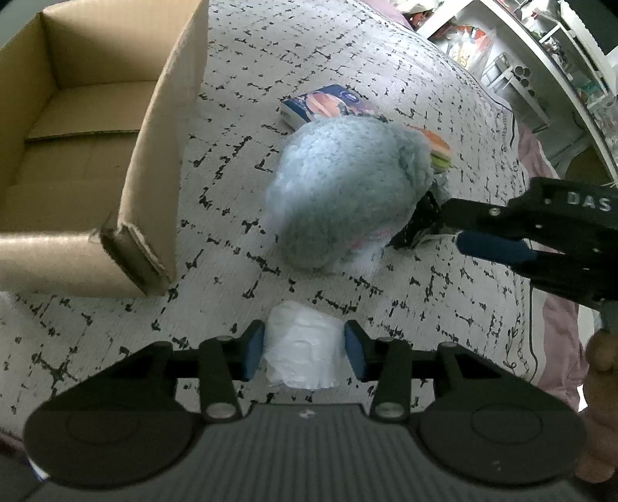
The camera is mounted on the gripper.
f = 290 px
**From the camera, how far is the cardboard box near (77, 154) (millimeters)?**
152 mm

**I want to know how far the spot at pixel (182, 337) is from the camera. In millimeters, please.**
146 mm

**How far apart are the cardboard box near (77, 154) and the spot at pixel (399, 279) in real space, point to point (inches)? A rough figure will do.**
10 in

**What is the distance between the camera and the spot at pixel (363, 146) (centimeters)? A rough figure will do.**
13 cm

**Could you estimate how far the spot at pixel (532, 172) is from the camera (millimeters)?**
439 mm

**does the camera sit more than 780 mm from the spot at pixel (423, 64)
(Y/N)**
N

